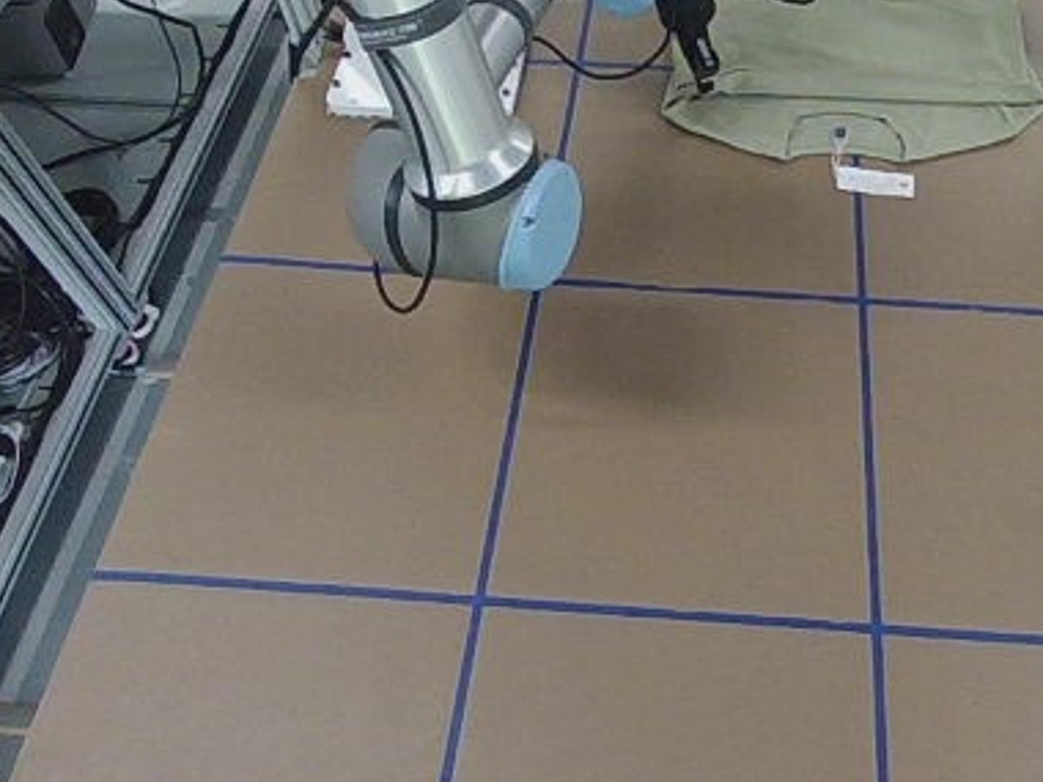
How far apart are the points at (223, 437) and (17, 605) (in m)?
1.074
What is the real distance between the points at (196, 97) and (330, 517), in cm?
174.1
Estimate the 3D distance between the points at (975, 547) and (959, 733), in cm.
19.1
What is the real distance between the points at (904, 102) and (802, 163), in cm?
19.0
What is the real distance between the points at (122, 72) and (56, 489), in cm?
111.7
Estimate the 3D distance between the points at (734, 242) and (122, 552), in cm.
76.9
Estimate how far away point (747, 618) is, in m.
1.008
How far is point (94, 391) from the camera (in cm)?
202.2
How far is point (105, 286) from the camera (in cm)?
202.9
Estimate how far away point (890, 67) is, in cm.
145.8
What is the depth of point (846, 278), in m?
1.258
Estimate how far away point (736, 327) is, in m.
1.212
